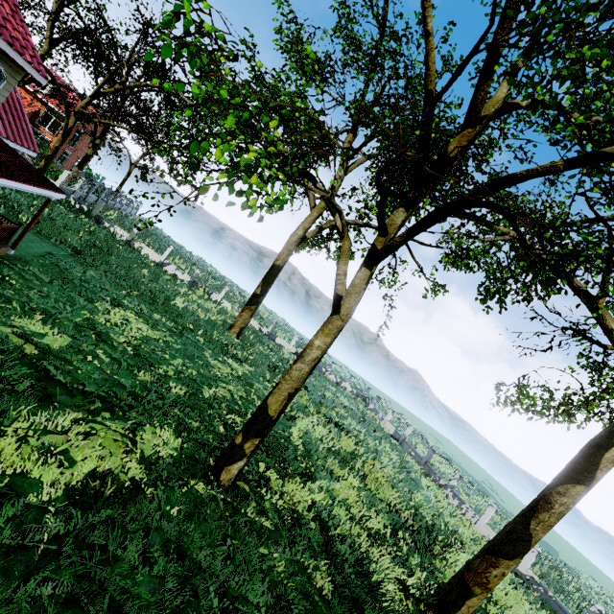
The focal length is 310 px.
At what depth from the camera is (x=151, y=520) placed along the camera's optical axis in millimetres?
6301

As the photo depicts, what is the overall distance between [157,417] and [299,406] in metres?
11.5

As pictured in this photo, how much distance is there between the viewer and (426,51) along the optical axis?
9.02 meters

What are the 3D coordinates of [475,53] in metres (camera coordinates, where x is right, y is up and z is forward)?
(4.23, 6.38, 7.72)

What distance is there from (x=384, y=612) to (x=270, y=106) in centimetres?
1247

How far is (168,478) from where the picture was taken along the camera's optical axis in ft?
25.1

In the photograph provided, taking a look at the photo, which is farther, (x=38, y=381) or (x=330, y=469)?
(x=330, y=469)

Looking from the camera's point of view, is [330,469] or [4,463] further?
[330,469]

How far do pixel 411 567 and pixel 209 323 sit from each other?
1689 cm

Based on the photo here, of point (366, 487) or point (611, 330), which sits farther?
point (366, 487)

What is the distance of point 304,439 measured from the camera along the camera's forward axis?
15.5m

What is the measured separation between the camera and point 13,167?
393 inches

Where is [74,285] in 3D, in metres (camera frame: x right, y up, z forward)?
(-10.01, 0.93, 13.20)

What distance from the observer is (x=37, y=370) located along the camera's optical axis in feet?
25.8

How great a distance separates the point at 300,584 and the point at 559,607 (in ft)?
66.1

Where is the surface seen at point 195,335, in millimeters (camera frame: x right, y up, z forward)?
(-6803, -1723, 18688)

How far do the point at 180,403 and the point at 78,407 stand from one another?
355cm

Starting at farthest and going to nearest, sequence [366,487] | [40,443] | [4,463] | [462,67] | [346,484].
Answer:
[366,487] > [346,484] > [462,67] > [40,443] > [4,463]

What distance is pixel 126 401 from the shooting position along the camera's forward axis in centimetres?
911

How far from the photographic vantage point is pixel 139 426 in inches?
337

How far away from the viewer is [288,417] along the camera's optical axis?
55.8ft

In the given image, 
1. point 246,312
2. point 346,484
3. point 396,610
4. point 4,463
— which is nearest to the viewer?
point 4,463

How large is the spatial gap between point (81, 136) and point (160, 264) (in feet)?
80.9
